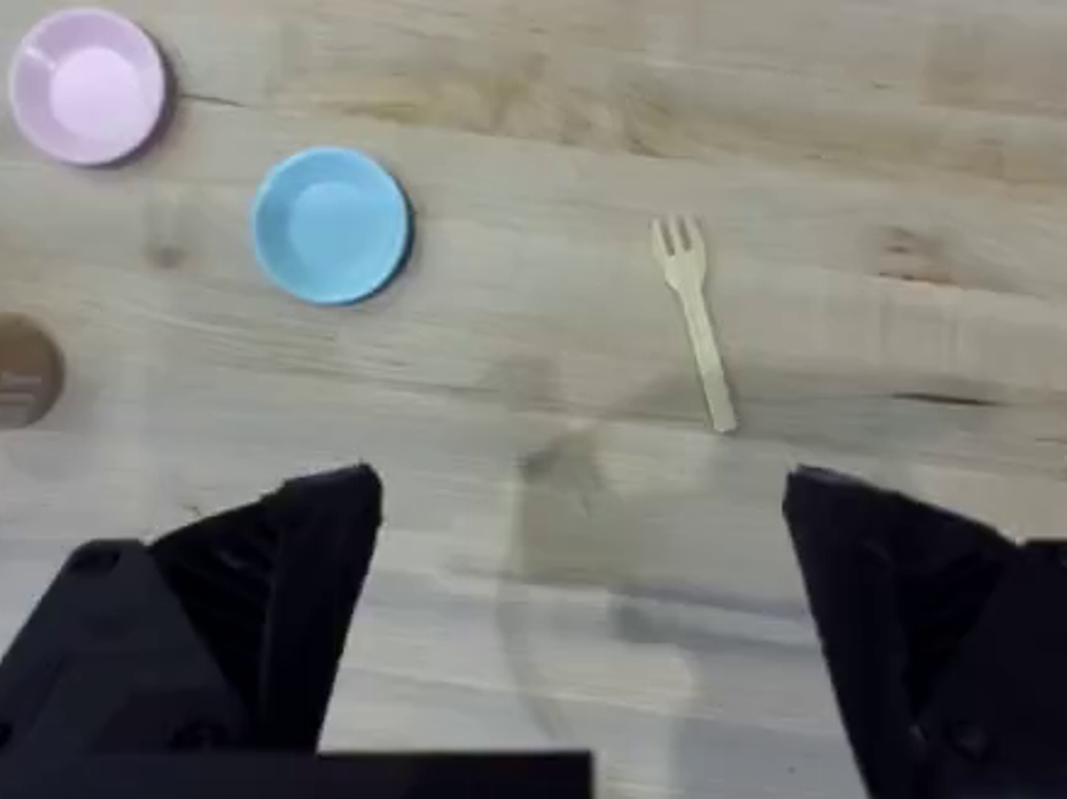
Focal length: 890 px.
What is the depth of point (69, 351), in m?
0.461
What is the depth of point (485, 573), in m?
0.462
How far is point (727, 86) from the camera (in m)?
0.461
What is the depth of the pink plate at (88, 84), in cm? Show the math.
True size: about 8.2 cm
Edge pixels: (11, 75), (170, 101)
Apparent size = sqrt((170 - 11)^2 + (101 - 75)^2) = 161 px
Distance from the camera = focal length * true size / apparent size = 890 * 8.2 / 161 = 45.3 cm
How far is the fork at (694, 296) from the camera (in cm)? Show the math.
True size: about 11.3 cm
Edge pixels: (668, 218), (738, 426)
Apparent size = sqrt((738 - 668)^2 + (426 - 218)^2) = 219 px
Distance from the camera = focal length * true size / apparent size = 890 * 11.3 / 219 = 45.9 cm
